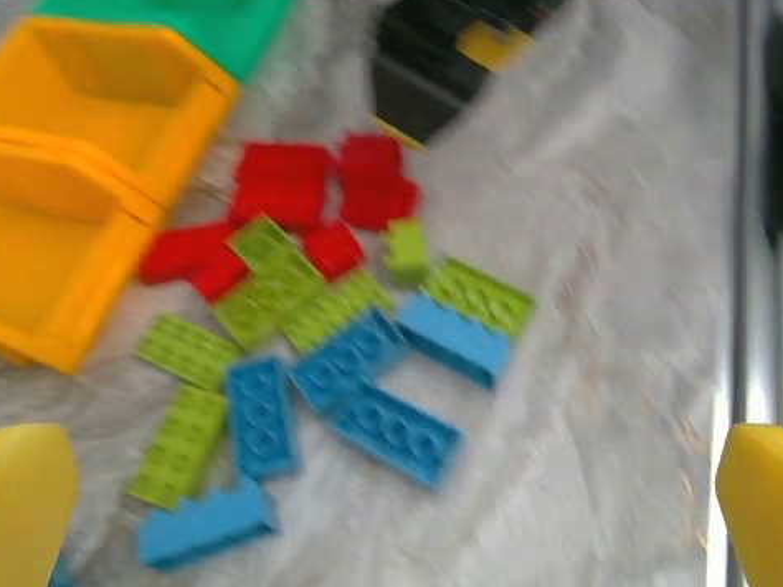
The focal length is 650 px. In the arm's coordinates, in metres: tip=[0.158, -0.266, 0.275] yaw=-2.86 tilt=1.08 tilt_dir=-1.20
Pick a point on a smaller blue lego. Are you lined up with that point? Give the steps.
Smaller blue lego: pixel (256, 382)
Going straight down, the gripper lands: below the image
Offset right in the image ≈ -0.118 m
Offset up in the image ≈ 0.114 m
Image right, in the arm's axes = (cos(yaw), sin(yaw)) = (cos(-2.86), sin(-2.86)) = (-0.961, -0.278)
Image up, in the arm's axes = (-sin(yaw), cos(yaw)) = (0.278, -0.961)
Move = offset right × image right + offset up × image up = -0.118 × (-0.961, -0.278) + 0.114 × (0.278, -0.961) = (0.145, -0.077) m
Target = tip + move = (0.158, -0.266) + (0.145, -0.077) = (0.303, -0.343) m
Distance to move = √(0.145² + (-0.077)²) = 0.164 m
Lined up (within 0.02 m)? 0.164 ≥ 0.02, so no
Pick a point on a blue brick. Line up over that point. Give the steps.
Blue brick: pixel (180, 538)
Going straight down, the gripper lands: below the image
Offset right in the image ≈ -0.143 m
Offset up in the image ≈ 0.032 m
Image right, in the arm's axes = (cos(yaw), sin(yaw)) = (cos(-2.86), sin(-2.86)) = (-0.961, -0.278)
Image up, in the arm's axes = (-sin(yaw), cos(yaw)) = (0.278, -0.961)
Move = offset right × image right + offset up × image up = -0.143 × (-0.961, -0.278) + 0.032 × (0.278, -0.961) = (0.146, 0.009) m
Target = tip + move = (0.158, -0.266) + (0.146, 0.009) = (0.304, -0.257) m
Distance to move = √(0.146² + 0.009²) = 0.146 m
Already lined up (within 0.02 m)? 0.146 ≥ 0.02, so no
